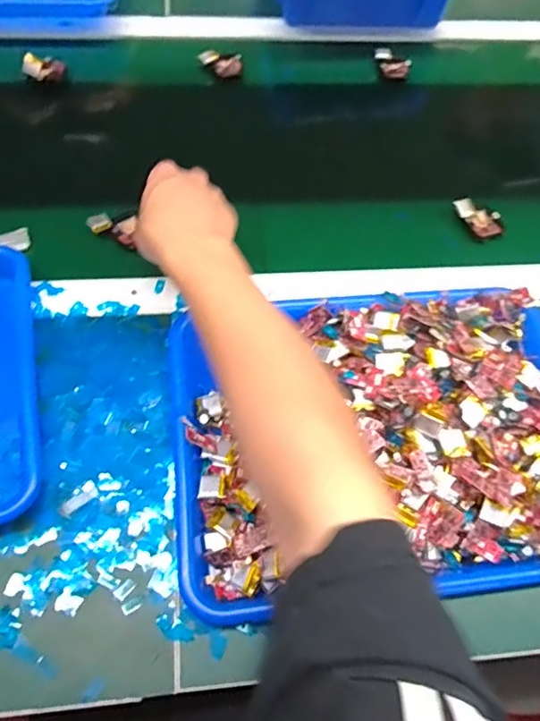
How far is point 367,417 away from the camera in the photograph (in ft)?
1.310

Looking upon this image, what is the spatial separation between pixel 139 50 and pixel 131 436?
1.781 feet

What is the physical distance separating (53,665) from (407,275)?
1.443 feet

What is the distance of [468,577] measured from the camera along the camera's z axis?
37.2cm

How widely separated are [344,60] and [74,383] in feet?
1.817

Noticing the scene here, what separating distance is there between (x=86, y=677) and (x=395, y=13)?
32.14 inches

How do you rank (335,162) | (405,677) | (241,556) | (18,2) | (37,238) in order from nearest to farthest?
(405,677), (241,556), (37,238), (18,2), (335,162)

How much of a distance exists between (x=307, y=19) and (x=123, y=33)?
24.6 centimetres

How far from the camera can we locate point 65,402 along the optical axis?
436 mm

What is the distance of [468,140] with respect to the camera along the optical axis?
3.863 feet

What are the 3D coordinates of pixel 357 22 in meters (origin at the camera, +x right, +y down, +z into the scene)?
(0.118, -0.458, 0.713)

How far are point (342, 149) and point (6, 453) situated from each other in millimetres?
887

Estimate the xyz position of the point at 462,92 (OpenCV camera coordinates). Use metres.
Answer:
(0.406, -0.564, 1.106)

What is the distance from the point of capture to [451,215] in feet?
1.863

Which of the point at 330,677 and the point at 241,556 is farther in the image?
the point at 241,556

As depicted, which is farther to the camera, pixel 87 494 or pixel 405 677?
pixel 87 494

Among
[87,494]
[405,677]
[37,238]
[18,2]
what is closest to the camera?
[405,677]

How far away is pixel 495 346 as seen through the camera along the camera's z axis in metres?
0.451

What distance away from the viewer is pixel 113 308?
0.484 m

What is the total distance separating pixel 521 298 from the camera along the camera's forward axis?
0.475m

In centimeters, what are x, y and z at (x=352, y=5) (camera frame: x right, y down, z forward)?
(10.9, -46.8, 69.3)

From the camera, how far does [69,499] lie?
403mm

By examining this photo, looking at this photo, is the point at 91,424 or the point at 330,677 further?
the point at 91,424
